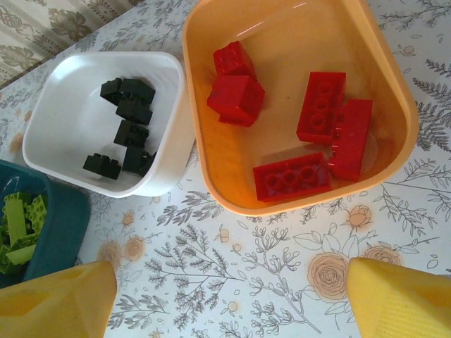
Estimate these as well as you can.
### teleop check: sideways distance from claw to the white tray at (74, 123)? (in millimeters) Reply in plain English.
To be in line with the white tray at (74, 123), the fingertips should slide 233 mm to the left.

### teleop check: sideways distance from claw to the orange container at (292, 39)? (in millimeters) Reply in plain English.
To be in line with the orange container at (292, 39), the fingertips should slide 72 mm to the right.

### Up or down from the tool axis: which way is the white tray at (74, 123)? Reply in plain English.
In the gripper frame, the vertical direction toward the white tray at (74, 123) is down.

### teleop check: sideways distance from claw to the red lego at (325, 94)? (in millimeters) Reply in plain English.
To be in line with the red lego at (325, 94), the fingertips should slide 89 mm to the right.

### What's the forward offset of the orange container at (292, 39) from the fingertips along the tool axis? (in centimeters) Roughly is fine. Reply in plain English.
Looking down the gripper's axis, the fingertips are behind the orange container at (292, 39) by 26 cm.

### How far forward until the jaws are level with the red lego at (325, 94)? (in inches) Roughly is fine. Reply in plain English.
Looking down the gripper's axis, the fingertips are behind the red lego at (325, 94) by 7 in.

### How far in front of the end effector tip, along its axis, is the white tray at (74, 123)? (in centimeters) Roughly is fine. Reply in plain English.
Counting only the direction the gripper points, the white tray at (74, 123) is ahead of the jaw tips by 34 cm.

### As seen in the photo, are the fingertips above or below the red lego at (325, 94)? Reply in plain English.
In the photo, the fingertips are below the red lego at (325, 94).

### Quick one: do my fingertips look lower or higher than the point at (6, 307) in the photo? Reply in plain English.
In the photo, the fingertips appear higher than the point at (6, 307).

